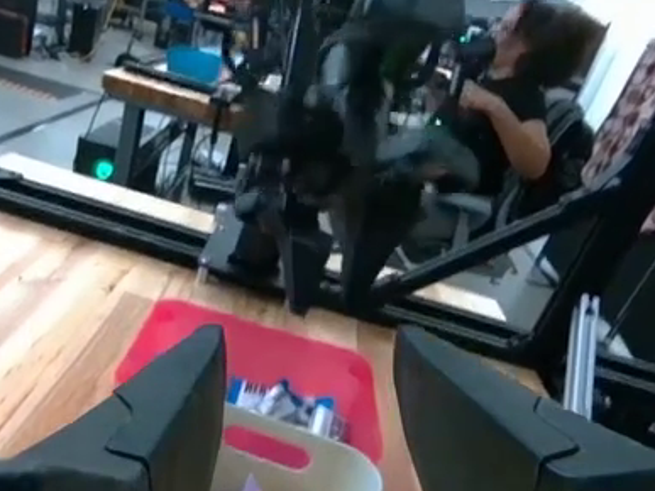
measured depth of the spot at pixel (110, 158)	203 cm
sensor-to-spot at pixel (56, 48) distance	496 cm
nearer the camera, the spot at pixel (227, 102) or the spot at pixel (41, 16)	The spot at pixel (227, 102)
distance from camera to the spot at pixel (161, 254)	64 cm
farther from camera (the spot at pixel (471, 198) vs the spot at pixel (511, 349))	The spot at pixel (471, 198)
